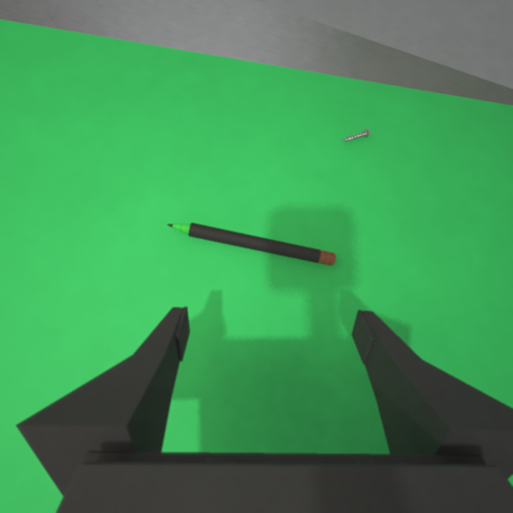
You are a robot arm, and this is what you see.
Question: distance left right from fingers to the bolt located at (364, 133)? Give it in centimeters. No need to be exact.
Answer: 9 centimeters to the right

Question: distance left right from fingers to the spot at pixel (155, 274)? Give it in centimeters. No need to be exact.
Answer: 7 centimeters to the left

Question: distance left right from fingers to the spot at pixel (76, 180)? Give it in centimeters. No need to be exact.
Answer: 13 centimeters to the left

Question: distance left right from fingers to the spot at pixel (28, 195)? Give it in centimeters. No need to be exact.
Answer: 16 centimeters to the left

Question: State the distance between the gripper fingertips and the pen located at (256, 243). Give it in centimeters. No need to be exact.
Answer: approx. 8 centimeters

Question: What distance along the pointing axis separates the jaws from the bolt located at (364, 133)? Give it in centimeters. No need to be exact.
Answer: approx. 18 centimeters

